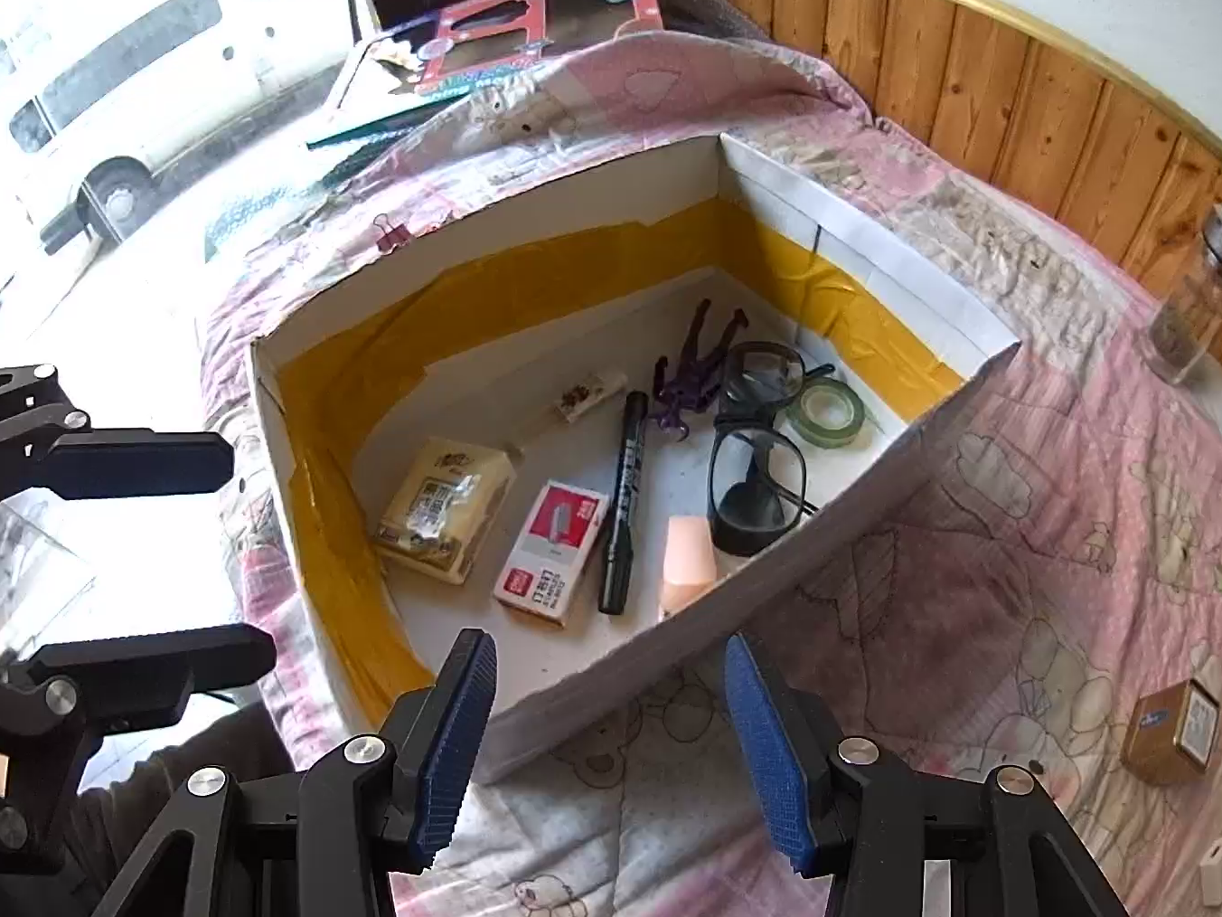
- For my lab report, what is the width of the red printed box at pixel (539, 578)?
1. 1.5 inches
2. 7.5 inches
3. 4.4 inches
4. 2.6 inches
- 1
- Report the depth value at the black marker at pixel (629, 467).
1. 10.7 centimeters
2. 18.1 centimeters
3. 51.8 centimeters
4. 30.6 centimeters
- 4
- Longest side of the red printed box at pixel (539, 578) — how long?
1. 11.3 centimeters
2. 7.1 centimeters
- 2
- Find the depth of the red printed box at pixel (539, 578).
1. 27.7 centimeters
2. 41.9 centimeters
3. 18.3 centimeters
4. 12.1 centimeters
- 1
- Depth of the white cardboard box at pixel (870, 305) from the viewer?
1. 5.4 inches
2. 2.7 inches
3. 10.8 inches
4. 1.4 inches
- 3
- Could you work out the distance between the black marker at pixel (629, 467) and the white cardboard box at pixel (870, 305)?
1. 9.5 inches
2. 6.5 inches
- 2
